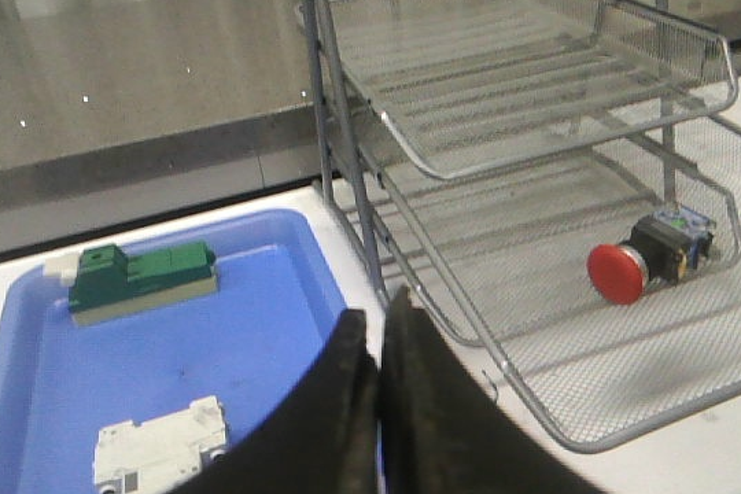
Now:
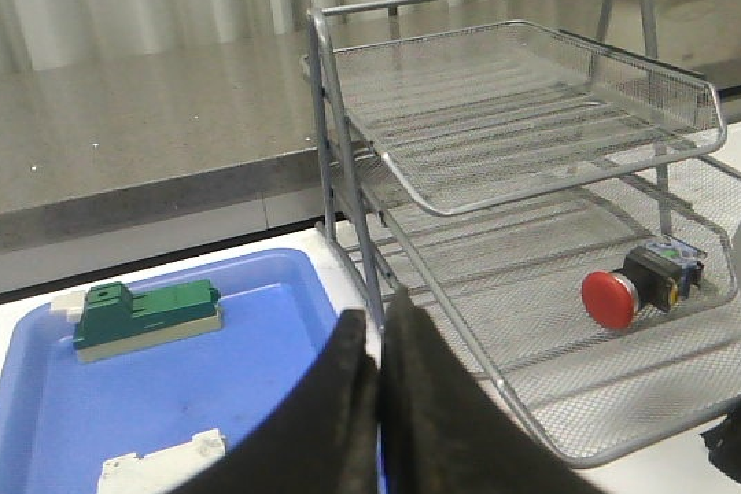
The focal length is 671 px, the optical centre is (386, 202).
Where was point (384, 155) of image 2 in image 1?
[383, 115]
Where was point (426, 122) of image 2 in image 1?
[426, 79]
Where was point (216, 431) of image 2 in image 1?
[213, 398]
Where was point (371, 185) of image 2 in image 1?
[368, 144]
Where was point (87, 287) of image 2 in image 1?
[80, 248]
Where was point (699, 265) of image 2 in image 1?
[709, 236]
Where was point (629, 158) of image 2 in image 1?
[636, 117]
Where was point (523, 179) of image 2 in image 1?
[527, 141]
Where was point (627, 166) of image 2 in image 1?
[635, 126]
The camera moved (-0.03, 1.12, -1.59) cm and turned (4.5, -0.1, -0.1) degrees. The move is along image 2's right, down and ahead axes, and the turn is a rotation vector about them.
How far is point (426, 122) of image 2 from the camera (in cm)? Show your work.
Match in image 1: (426, 79)
Lens distortion: small
Corrected for the turn = (426, 79) rotated by (-4.5, 0.1, 0.1) degrees = (427, 133)
Disparity in y = 133 - 122 = 11 px
Pixels from centre = 133 - 202 = -69 px
Depth = (focal length · move down - pixels from centre · move ahead) / disparity = (671 · 1.12 - (-69) · (-1.59)) / 11 = (751.52 - 109.71) / 11 = 641.81 / 11 = 58.3 cm
